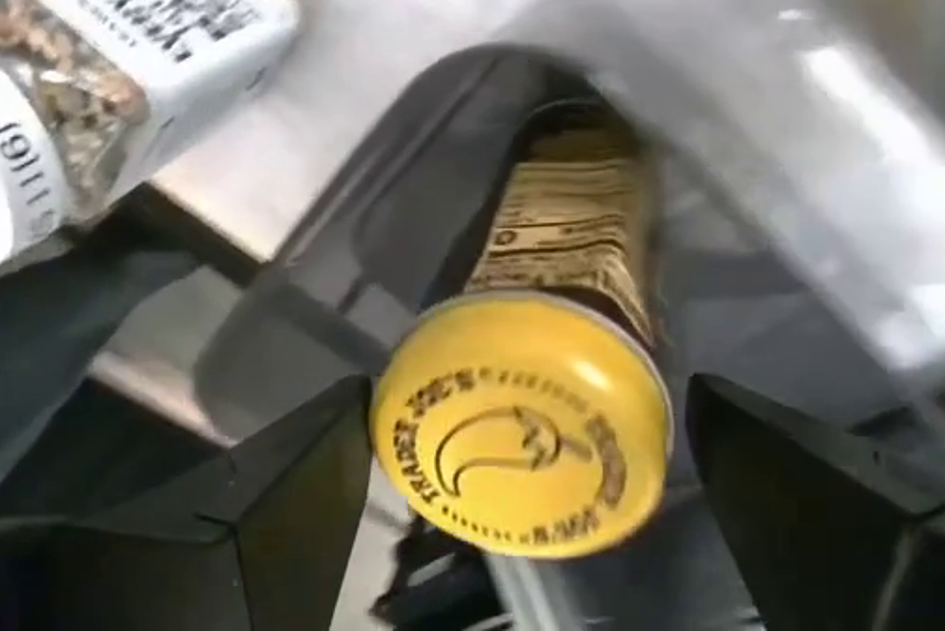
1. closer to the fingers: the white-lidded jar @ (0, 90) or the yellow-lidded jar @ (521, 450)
the yellow-lidded jar
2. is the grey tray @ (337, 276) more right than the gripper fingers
no
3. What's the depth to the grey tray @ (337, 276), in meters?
0.234 m
